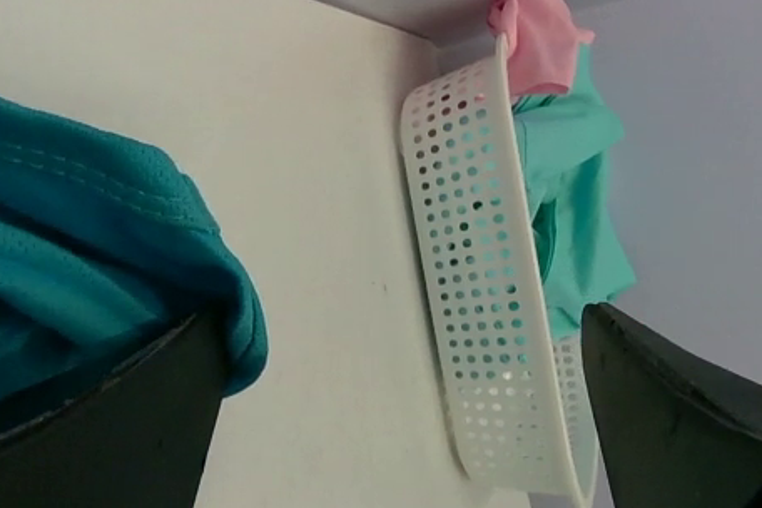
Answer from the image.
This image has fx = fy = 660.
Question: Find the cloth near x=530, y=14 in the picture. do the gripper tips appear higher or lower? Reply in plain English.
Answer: The gripper tips are lower in the picture.

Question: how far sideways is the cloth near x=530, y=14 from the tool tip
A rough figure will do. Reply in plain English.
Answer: 7 centimeters to the right, more or less.

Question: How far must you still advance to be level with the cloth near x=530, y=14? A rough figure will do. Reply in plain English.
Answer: Roughly 34 centimeters ahead of the tips.

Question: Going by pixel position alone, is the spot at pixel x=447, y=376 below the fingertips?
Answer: Yes.

